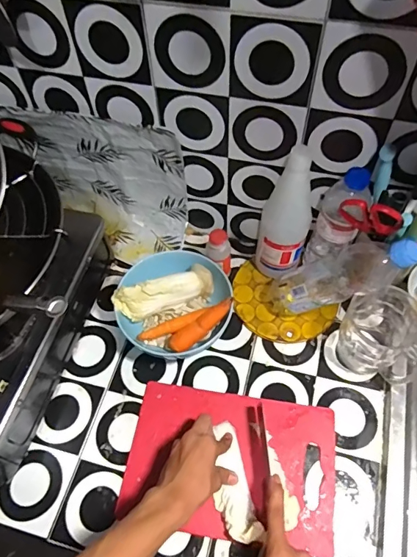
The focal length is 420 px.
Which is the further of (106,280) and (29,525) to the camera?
(106,280)

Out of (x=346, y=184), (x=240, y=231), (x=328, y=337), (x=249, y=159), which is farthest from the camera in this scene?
(x=240, y=231)

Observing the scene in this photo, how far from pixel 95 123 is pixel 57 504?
515mm

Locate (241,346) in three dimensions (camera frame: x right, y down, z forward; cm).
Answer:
(5.1, 10.5, 65.4)

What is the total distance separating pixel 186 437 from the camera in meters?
0.515

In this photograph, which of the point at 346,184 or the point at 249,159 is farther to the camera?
the point at 249,159

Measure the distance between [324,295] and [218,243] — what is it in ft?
0.580

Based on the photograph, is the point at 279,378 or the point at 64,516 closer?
the point at 64,516

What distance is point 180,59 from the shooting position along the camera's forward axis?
19.62 inches

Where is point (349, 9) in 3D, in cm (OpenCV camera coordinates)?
(13.7, -26.0, 40.9)

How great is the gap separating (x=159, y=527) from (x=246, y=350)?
288 millimetres

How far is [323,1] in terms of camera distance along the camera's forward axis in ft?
1.341

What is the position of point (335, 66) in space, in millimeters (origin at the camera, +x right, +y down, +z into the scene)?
(138, -230, 458)

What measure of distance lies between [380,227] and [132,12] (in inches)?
14.99

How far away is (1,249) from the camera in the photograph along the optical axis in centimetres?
55.7

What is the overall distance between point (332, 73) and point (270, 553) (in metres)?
0.519

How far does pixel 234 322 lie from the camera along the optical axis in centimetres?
67.5

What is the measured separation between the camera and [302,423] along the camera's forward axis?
1.935ft

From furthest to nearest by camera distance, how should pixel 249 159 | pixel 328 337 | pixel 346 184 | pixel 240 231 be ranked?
pixel 240 231, pixel 328 337, pixel 249 159, pixel 346 184

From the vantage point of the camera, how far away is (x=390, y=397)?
590 mm

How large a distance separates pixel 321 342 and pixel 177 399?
23.6 centimetres

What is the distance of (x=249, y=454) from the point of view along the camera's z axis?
1.862 ft

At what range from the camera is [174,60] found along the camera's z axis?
500 mm
